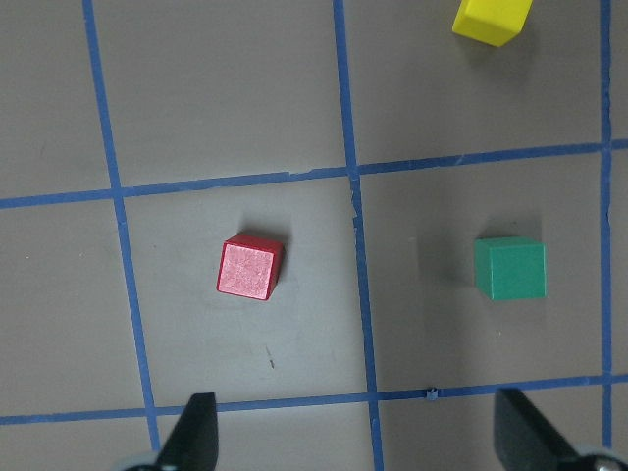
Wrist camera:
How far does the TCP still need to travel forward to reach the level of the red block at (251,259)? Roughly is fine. ~25 cm.
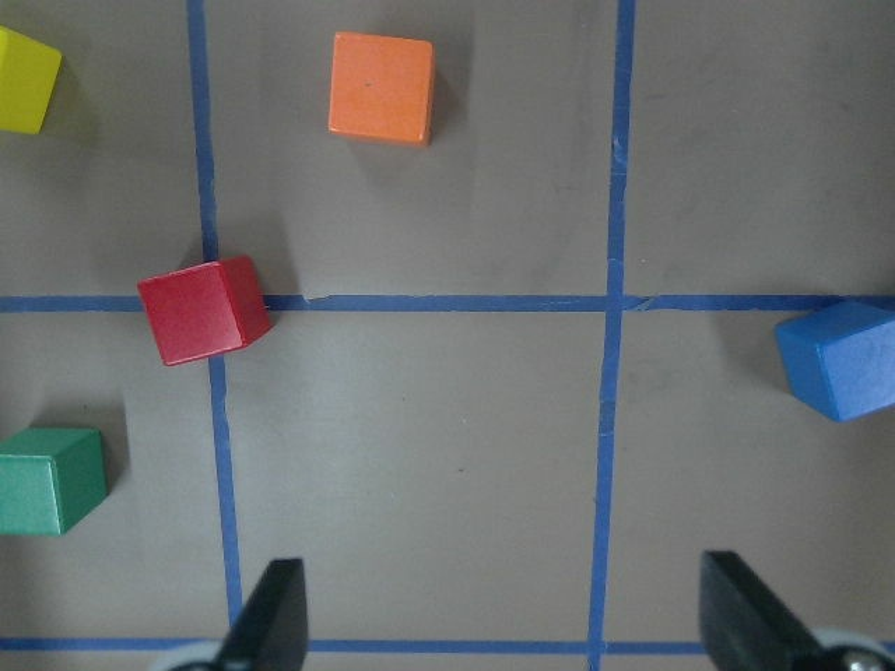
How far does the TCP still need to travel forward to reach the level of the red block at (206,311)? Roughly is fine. ~20 cm.
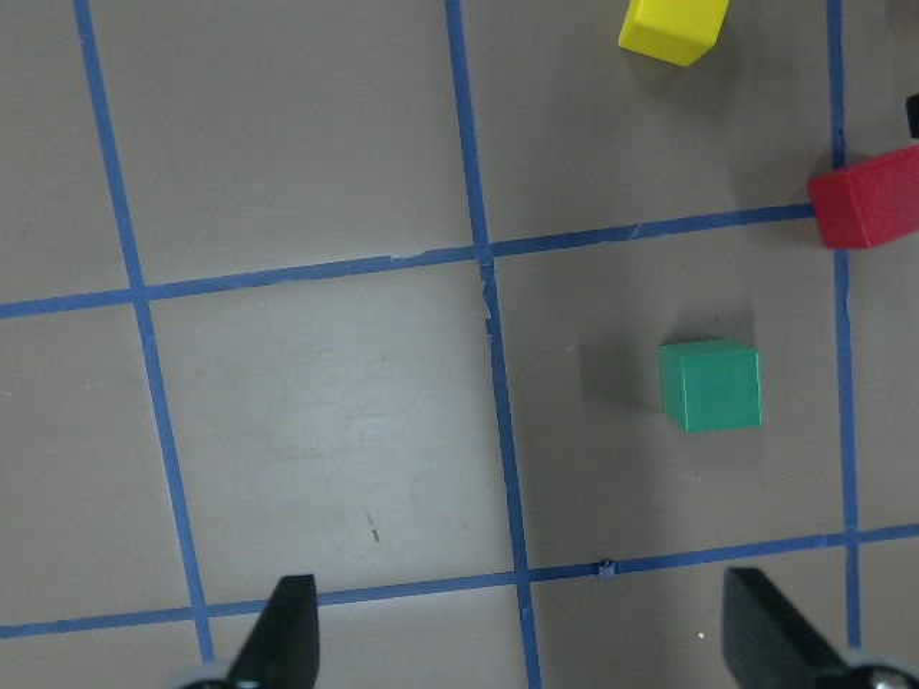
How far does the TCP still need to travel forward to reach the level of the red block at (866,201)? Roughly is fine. ~25 cm.
